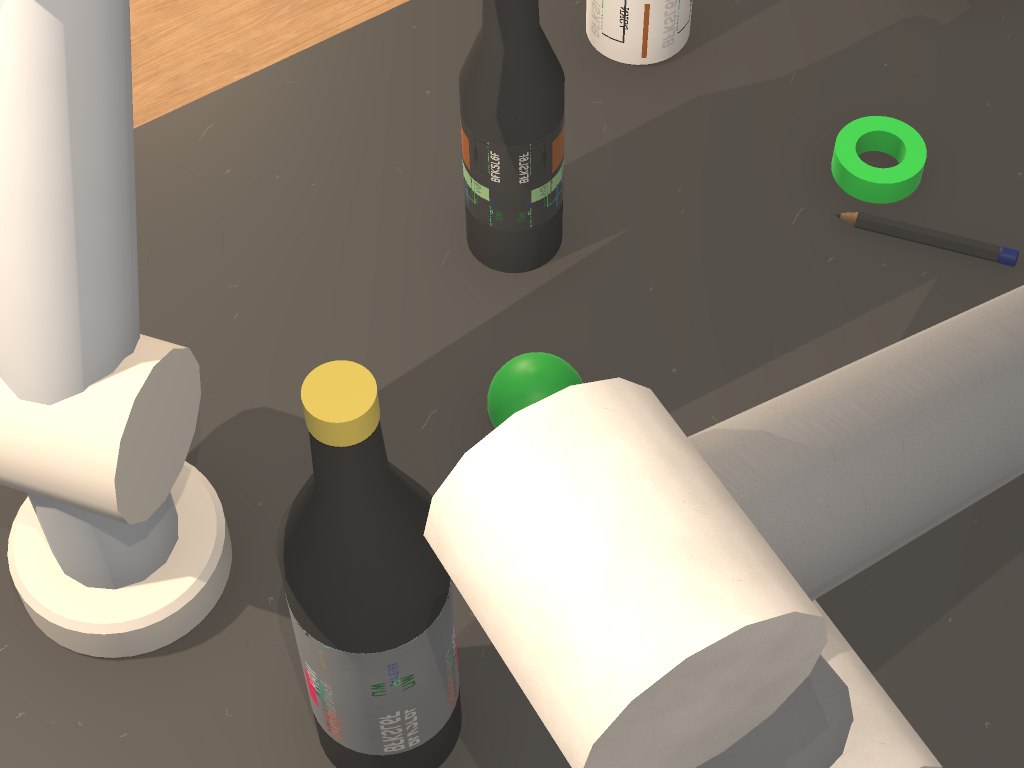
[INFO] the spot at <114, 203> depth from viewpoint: 817 mm.
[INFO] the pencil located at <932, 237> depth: 1150 mm.
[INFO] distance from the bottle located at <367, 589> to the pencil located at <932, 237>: 508 mm.
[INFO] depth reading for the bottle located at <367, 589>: 799 mm.
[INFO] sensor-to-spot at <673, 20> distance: 1220 mm.
